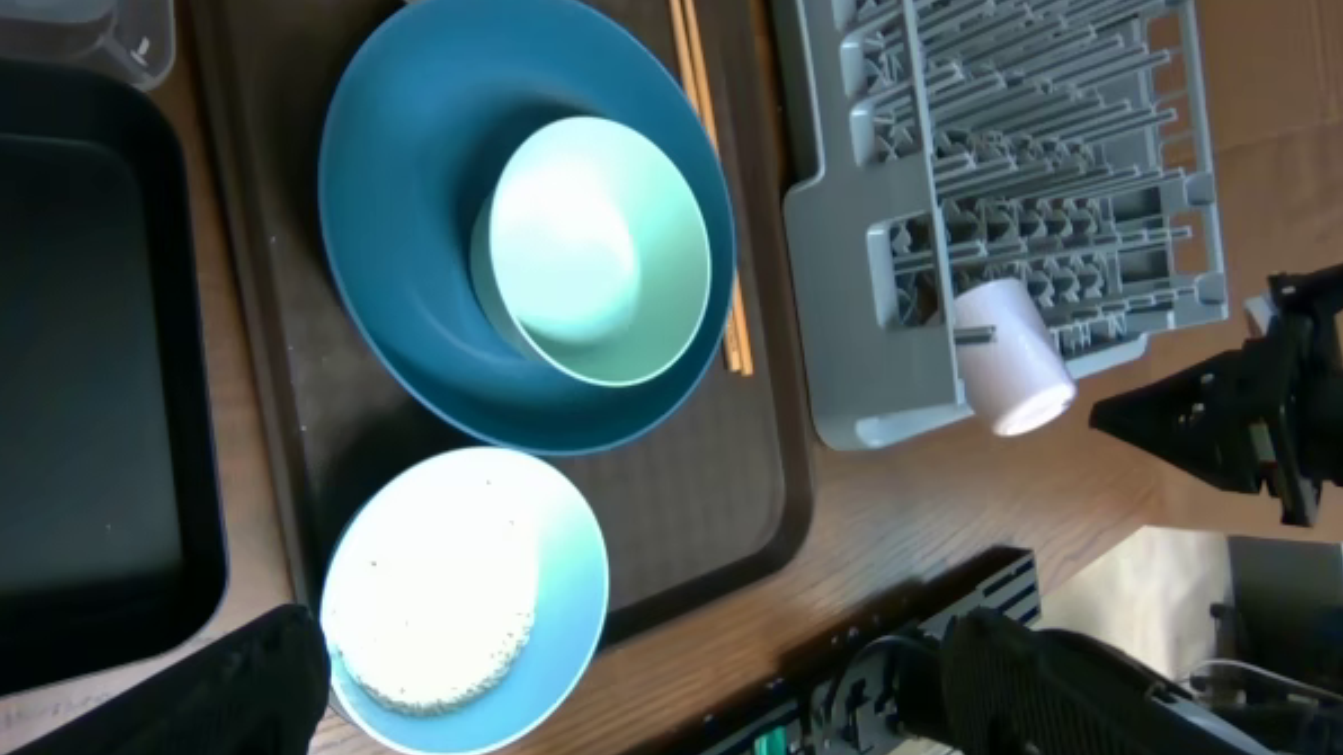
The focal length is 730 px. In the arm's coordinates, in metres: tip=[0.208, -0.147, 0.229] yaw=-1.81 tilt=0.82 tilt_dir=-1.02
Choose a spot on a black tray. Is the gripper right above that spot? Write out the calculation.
Black tray: pixel (66, 523)
Spot straight below the gripper: (264, 516)
Offset right in the picture ≈ -0.062 m
Offset up in the picture ≈ 0.000 m
Picture right, in the arm's axes = (cos(yaw), sin(yaw)) = (cos(-1.81), sin(-1.81)) = (-0.237, -0.972)
Picture up, in the arm's axes = (-sin(yaw), cos(yaw)) = (0.972, -0.237)
Move = offset right × picture right + offset up × picture up = -0.062 × (-0.237, -0.972) + 0.000 × (0.972, -0.237) = (0.015, 0.060) m
Goal = tip + move = (0.208, -0.147) + (0.015, 0.060) = (0.223, -0.087) m
Length of the move = √(0.015² + 0.060²) = 0.062 m
Lined up (within 0.02 m)? 0.062 ≥ 0.02, so no
